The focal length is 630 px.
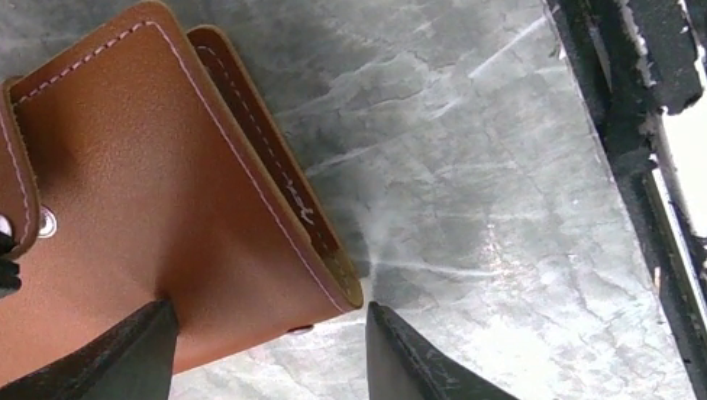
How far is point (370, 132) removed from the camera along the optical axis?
0.137 metres

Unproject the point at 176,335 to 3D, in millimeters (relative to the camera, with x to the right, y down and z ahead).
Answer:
(-43, 33, 146)

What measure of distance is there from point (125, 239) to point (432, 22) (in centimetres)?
8.0

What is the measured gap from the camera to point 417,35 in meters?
0.129

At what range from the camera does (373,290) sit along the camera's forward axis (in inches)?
6.05

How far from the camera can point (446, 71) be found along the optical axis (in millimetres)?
131

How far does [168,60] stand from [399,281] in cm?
7.4

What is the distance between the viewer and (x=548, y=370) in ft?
0.524

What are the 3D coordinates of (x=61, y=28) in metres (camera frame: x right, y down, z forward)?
(-0.063, -0.037, 0.132)

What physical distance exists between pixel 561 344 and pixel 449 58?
0.249ft

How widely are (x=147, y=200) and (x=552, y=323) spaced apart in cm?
10.0

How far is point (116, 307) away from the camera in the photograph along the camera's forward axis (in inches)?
5.66

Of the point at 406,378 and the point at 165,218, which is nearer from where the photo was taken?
the point at 406,378

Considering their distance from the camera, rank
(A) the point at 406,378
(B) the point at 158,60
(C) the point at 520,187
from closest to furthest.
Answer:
(A) the point at 406,378 → (B) the point at 158,60 → (C) the point at 520,187

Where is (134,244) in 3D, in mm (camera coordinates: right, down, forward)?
(-49, 10, 136)

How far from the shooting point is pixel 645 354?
156 mm

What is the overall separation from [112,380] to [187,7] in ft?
0.250

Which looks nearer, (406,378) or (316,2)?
(406,378)

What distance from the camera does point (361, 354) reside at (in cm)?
16.2

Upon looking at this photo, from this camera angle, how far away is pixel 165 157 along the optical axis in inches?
4.98

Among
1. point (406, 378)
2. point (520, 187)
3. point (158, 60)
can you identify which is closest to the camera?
point (406, 378)
